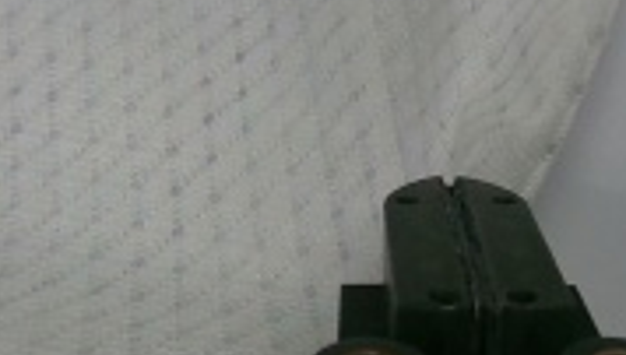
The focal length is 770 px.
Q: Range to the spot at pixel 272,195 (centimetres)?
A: 12.5
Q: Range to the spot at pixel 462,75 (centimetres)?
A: 13.4
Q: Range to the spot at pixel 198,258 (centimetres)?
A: 12.1
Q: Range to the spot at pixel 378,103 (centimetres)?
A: 13.1
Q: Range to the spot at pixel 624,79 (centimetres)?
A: 13.5
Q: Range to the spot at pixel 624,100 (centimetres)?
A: 13.3
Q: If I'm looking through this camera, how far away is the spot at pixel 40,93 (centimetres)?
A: 13.3
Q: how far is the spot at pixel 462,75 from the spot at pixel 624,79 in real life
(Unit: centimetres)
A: 3.0
